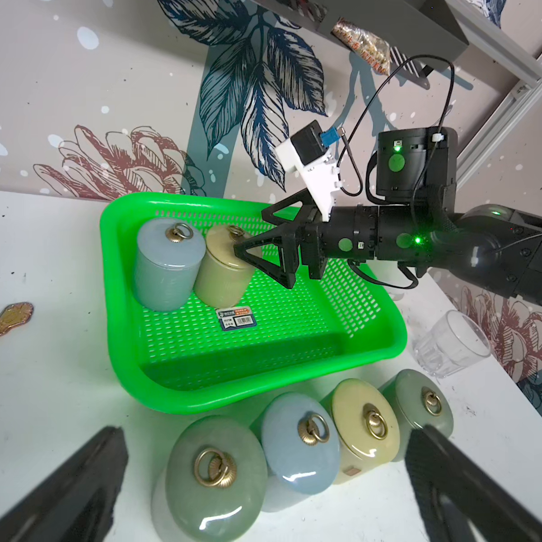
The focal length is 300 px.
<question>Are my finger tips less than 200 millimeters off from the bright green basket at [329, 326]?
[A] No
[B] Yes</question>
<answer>A</answer>
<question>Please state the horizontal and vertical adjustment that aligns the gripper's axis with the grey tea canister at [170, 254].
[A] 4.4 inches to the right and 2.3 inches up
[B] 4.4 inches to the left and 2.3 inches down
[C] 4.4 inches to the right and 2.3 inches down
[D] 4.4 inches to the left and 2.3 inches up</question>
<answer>B</answer>
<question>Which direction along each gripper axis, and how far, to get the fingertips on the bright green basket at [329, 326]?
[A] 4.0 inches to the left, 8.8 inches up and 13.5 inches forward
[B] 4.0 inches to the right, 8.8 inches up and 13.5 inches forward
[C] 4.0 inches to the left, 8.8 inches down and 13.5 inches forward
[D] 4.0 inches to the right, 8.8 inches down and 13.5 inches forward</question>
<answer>D</answer>
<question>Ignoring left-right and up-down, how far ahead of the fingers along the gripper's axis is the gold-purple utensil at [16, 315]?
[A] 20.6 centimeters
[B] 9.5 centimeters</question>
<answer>A</answer>
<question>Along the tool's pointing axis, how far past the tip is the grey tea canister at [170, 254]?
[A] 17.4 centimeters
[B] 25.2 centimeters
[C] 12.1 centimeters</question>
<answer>B</answer>
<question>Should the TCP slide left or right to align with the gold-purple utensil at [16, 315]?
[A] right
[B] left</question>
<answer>B</answer>
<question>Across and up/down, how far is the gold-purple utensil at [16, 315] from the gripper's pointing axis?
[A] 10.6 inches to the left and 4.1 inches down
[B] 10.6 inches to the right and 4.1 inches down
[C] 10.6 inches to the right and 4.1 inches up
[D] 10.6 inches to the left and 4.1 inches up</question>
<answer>A</answer>
